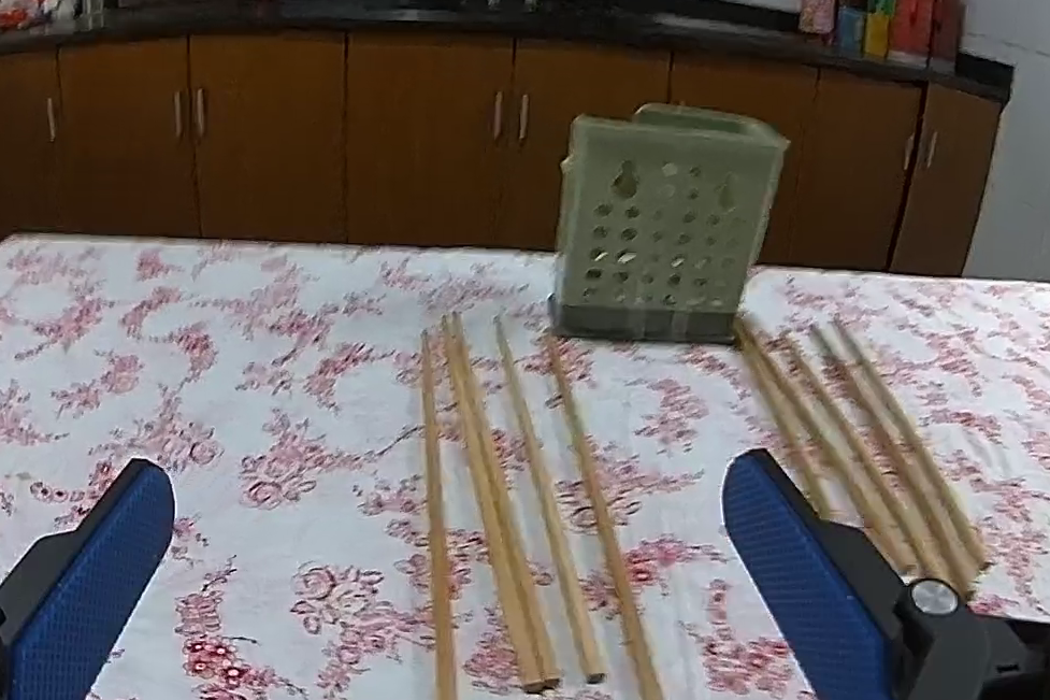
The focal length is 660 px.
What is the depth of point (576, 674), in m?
0.203
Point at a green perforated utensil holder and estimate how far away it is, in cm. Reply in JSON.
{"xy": [669, 196], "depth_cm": 37.9}
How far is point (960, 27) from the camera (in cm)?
158.2
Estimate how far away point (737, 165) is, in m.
0.368
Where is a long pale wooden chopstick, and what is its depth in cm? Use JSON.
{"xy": [430, 409], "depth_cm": 34.6}
